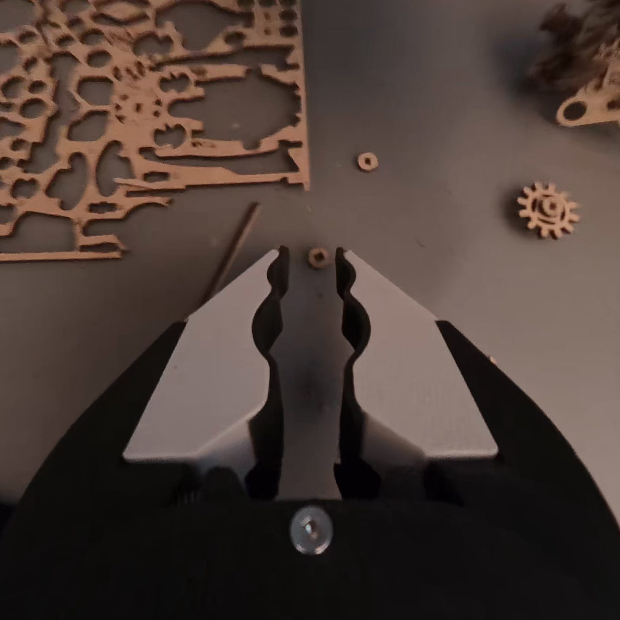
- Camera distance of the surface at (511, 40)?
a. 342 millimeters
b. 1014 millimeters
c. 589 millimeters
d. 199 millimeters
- d.
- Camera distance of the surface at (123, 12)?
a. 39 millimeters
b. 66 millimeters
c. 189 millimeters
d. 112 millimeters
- c.
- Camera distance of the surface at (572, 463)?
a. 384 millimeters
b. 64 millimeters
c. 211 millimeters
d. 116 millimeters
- b.
